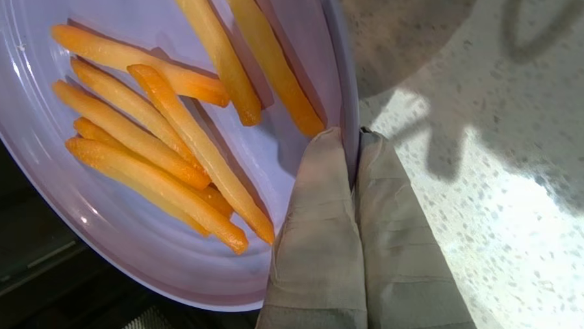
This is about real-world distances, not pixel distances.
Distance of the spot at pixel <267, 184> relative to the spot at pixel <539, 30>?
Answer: 120 millimetres
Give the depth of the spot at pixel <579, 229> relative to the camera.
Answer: 169 millimetres
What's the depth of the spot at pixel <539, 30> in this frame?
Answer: 155 millimetres
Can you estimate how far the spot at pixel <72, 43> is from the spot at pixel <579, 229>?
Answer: 228 millimetres
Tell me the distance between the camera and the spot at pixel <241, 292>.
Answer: 171 millimetres
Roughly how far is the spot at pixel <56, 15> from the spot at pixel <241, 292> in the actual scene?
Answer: 142 millimetres
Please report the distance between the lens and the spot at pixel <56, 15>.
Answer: 182 millimetres
